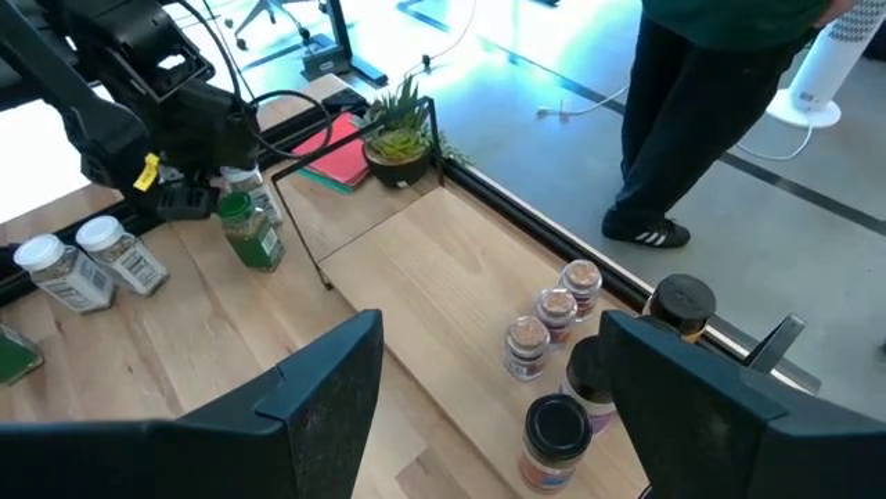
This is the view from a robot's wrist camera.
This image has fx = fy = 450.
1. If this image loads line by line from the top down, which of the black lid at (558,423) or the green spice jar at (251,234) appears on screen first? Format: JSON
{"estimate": "the green spice jar"}
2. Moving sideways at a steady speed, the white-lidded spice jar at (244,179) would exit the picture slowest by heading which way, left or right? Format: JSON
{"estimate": "right"}
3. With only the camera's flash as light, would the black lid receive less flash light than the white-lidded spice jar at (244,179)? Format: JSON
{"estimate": "no"}
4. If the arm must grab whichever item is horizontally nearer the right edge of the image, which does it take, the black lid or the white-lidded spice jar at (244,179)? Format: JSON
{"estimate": "the black lid"}
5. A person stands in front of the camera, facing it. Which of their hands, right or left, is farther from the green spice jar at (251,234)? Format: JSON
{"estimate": "left"}
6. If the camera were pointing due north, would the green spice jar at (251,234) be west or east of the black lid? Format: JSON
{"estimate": "west"}
